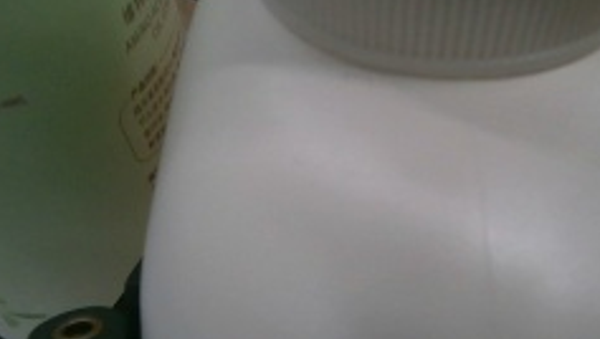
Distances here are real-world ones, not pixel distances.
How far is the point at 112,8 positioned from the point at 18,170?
3.0 centimetres

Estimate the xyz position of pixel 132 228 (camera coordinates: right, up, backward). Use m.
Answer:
(-0.034, -0.012, -0.117)

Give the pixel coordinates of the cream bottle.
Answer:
[454,269]

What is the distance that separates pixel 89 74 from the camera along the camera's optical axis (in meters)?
0.092

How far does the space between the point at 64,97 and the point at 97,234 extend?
0.109ft

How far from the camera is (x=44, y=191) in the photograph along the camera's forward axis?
3.88 inches

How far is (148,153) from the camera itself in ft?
0.368

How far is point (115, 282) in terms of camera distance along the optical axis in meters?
0.115

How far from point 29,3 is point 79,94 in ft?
0.056

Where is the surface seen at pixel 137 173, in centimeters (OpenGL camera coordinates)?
(-3.2, -0.1, -11.2)

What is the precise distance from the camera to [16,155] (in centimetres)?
9.1

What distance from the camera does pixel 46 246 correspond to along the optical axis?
108 millimetres

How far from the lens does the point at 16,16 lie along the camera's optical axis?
0.079 metres

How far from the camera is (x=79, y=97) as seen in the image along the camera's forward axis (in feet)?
0.304
